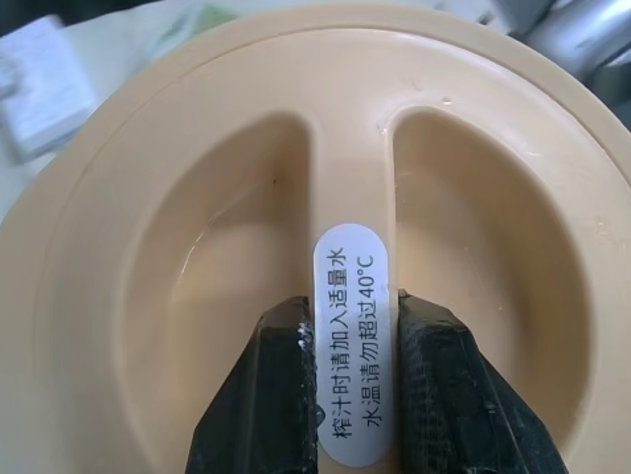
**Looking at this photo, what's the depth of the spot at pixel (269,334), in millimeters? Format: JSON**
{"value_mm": 78}

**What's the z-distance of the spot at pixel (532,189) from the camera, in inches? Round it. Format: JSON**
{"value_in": 4}

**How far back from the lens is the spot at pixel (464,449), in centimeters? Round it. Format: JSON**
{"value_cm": 6}

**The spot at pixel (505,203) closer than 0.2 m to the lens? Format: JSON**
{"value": true}

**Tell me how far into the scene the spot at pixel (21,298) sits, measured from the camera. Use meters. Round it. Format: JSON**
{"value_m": 0.10}

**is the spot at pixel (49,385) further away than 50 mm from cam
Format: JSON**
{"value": true}

